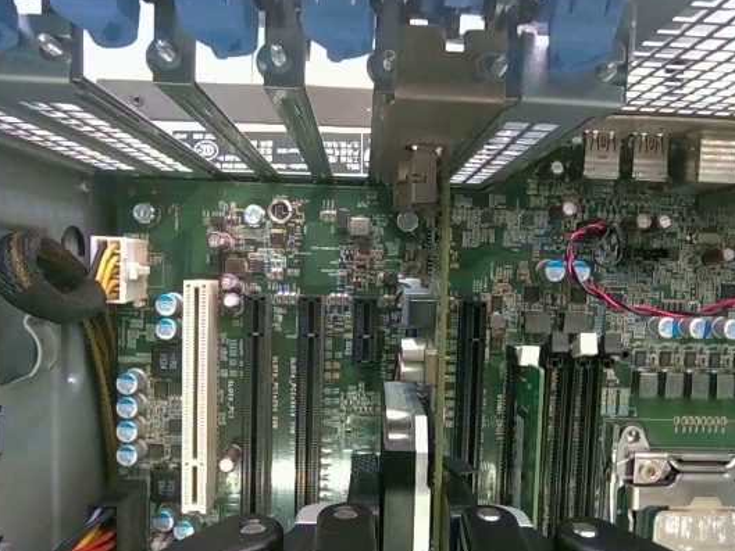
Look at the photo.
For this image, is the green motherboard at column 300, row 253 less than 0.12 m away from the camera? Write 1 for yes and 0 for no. 0
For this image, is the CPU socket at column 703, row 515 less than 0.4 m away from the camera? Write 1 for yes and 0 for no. 1
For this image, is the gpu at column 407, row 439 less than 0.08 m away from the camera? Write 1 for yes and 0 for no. 0
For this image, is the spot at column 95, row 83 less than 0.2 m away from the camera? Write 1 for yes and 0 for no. 1
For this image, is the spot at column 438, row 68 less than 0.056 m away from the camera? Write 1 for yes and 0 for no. 0
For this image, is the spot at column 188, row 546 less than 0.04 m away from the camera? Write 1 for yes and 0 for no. 0
